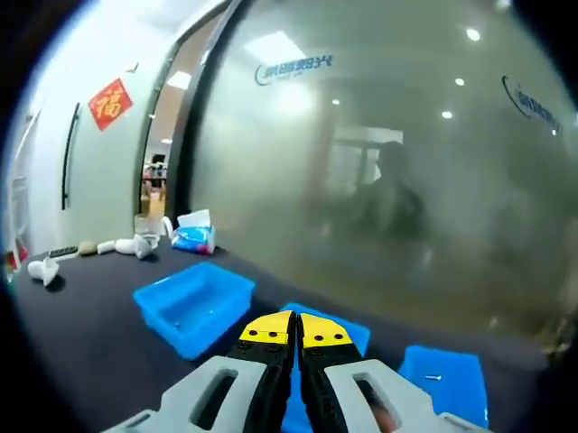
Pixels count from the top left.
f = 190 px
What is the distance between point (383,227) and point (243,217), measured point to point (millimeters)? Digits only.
345
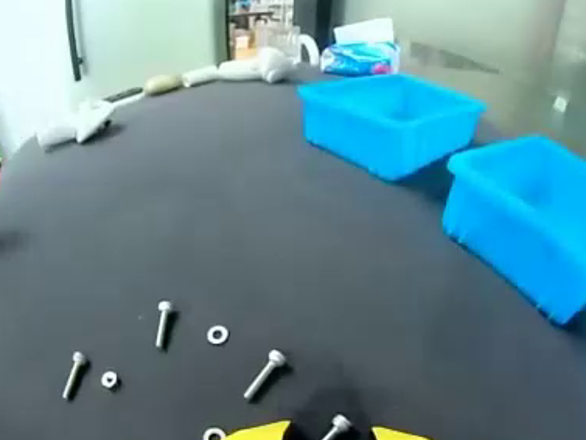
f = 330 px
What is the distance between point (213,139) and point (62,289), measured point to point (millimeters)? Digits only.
207
